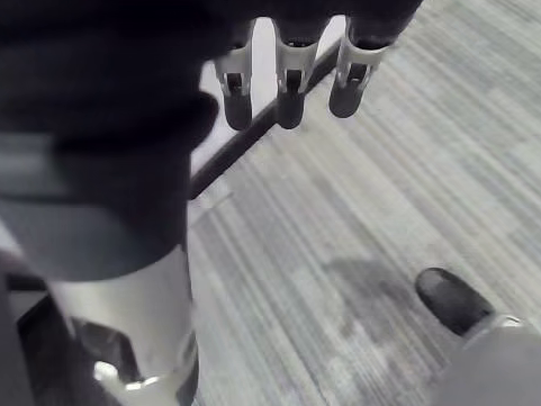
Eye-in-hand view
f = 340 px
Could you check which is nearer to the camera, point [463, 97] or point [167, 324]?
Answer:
point [167, 324]
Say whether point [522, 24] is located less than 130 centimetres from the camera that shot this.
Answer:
Yes
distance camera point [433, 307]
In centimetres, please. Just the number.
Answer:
54.4
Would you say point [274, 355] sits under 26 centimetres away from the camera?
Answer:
No
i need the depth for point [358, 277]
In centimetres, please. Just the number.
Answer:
60.5
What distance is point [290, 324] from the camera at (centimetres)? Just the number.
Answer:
62.2
